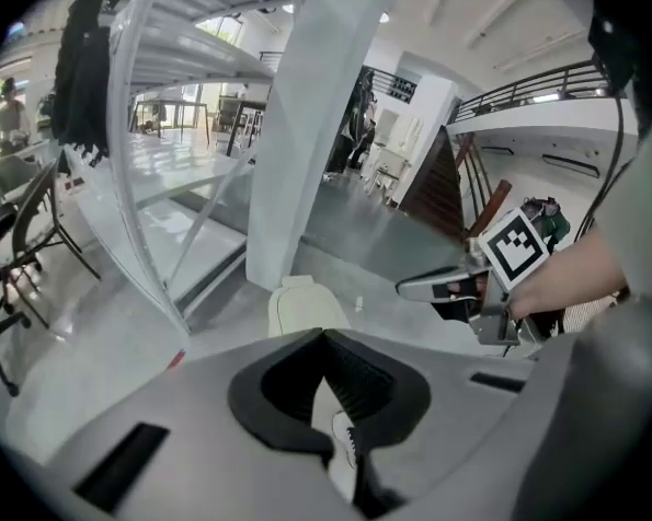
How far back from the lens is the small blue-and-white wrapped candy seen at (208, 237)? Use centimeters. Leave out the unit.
not in view
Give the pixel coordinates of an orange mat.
can't see any orange mat
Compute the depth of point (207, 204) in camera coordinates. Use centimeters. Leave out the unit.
47.6
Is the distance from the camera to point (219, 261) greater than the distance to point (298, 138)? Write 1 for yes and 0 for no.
1
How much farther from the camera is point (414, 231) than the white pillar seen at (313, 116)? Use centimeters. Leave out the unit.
142.9
